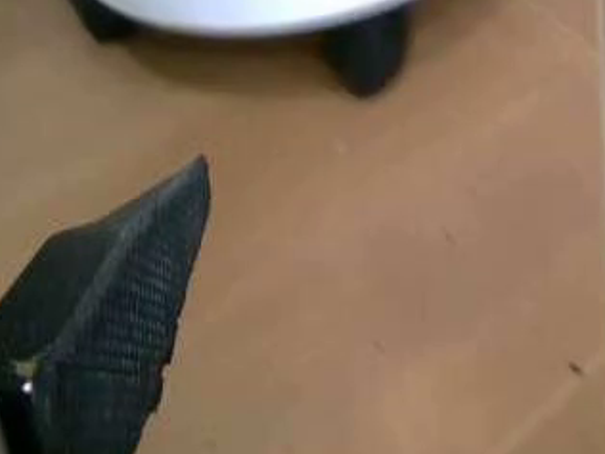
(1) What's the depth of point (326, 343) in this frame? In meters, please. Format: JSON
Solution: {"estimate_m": 0.345}
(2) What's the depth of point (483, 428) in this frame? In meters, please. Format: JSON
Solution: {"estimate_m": 0.302}
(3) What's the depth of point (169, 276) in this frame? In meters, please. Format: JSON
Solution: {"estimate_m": 0.109}
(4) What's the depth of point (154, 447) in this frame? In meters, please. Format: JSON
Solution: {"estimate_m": 0.333}
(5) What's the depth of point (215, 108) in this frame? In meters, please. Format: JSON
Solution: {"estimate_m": 0.473}
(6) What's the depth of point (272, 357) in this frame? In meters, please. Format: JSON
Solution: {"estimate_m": 0.348}
